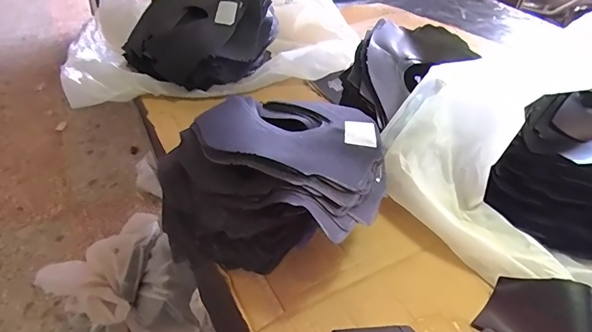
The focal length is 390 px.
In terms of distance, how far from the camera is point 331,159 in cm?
35.9

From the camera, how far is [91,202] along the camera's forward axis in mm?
1381

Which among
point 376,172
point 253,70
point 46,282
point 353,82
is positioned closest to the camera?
point 376,172

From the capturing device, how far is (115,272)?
1097mm

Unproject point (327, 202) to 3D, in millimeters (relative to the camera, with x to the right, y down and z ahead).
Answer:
(26, 31, 321)

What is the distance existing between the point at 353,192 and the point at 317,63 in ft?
1.32

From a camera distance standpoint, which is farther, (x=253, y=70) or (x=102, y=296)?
(x=102, y=296)

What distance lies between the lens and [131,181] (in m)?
1.57

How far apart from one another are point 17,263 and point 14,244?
66mm

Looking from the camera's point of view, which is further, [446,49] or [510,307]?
[446,49]

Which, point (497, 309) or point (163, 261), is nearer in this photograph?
point (497, 309)

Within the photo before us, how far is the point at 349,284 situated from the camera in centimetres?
39.6

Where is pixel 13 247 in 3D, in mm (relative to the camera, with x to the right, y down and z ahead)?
(-970, 281, 1326)

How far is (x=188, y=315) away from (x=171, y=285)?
0.10 meters

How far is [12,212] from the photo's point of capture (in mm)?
1337

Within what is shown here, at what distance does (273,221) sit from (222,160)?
7.5cm

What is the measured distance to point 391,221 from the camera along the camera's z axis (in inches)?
17.88

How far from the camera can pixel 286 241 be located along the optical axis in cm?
37.4

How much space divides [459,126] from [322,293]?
0.25m

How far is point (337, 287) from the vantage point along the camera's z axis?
1.282 feet

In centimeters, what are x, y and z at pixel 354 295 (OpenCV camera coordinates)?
(5.8, 13.0, 38.5)

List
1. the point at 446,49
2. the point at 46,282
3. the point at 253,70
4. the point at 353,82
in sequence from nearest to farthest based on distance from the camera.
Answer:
the point at 353,82
the point at 446,49
the point at 253,70
the point at 46,282

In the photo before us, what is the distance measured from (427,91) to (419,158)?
0.10m
